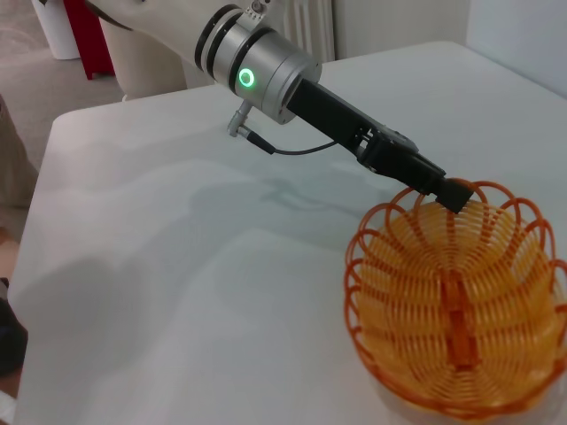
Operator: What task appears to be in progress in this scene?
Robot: A robot arm appears to be reaching into or handling an orange basket on a white table.
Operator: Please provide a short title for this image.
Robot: Robot Arm Over a Woven Basket
Operator: Depth order question: does point 497,109 come after point 236,49 going away from the camera?
Robot: yes
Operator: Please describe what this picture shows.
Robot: The picture shows a silver and black robot arm with a glowing green ring light extending over a white table toward an orange woven basket with a looped rim, which has reddish-orange material at its bottom.
Operator: distance camera point 513,235
I need it in centimeters.
Robot: 35.3 centimetres
Operator: Which sits closer to the camera, point 337,378 or point 150,87, in this frame?
Robot: point 337,378
Operator: Guess how far the basket @ 462,310 is from the lens. I need it in centimeters.
Robot: 33.9 centimetres
